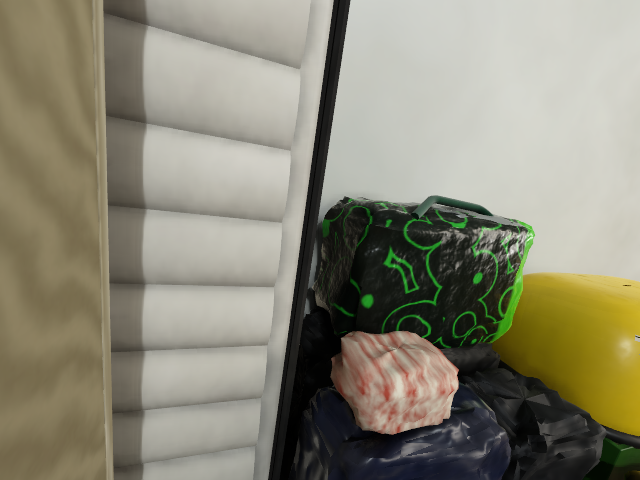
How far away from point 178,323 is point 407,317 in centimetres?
36.4

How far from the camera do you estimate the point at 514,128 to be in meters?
0.730

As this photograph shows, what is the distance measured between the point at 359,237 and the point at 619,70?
41.65 inches

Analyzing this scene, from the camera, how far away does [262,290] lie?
1.092ft

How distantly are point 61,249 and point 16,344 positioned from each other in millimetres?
48

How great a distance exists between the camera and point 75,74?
137mm

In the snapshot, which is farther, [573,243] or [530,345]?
[573,243]

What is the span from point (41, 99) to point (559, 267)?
1.295 m

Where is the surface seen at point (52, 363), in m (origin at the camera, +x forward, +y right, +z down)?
(0.138, -0.144, 0.066)

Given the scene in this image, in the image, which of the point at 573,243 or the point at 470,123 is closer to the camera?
the point at 470,123

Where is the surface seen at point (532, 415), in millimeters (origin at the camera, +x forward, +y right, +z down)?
(431, 356, 294)

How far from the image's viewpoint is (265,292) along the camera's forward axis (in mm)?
333

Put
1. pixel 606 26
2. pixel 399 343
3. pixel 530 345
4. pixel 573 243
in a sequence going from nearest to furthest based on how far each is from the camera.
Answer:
1. pixel 399 343
2. pixel 530 345
3. pixel 606 26
4. pixel 573 243

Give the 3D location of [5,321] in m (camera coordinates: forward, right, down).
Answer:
(0.107, -0.131, 0.034)

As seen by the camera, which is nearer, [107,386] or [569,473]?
[107,386]

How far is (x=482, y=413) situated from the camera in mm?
367

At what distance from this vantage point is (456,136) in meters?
0.684

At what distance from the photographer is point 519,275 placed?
53.4 cm

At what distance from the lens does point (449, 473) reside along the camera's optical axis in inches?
12.62

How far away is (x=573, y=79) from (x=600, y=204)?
18.00 inches

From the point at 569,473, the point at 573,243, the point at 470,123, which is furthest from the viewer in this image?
the point at 573,243

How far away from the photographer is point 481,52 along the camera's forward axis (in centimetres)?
64.6

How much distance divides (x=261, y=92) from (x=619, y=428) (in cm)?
84.4
